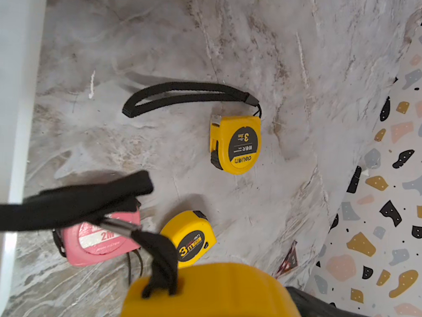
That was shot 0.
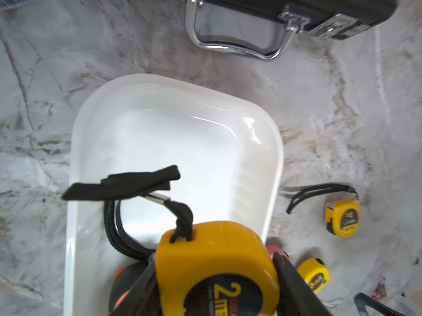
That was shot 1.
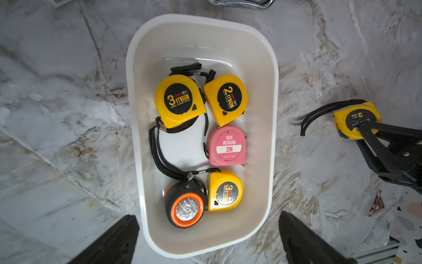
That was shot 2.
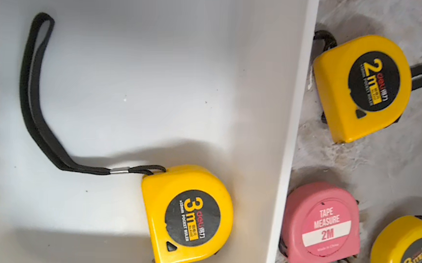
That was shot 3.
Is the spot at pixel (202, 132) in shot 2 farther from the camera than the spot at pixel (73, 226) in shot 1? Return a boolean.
true
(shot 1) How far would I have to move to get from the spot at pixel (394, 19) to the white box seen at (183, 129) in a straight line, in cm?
approximately 33.7 cm
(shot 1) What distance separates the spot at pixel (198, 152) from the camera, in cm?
approximately 20.4 cm
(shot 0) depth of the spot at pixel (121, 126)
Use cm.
approximately 22.8 cm
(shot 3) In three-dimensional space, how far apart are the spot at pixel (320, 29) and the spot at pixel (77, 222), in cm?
approximately 20.2 cm
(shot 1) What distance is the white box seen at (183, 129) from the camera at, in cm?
approximately 19.5 cm
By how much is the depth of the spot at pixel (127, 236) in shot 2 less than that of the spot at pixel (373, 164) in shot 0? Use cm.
48.0 cm
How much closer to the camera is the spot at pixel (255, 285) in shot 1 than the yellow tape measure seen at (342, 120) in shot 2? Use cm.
18.2 cm
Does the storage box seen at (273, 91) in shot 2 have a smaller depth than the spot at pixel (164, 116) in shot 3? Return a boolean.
true
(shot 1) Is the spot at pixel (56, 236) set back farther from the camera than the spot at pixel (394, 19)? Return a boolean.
false
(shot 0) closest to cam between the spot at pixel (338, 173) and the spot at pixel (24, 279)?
the spot at pixel (24, 279)
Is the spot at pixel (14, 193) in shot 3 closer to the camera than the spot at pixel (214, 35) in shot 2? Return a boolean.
false
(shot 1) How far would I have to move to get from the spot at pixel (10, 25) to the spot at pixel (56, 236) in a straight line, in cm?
approximately 17.2 cm
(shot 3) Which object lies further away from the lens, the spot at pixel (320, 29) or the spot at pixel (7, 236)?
the spot at pixel (320, 29)
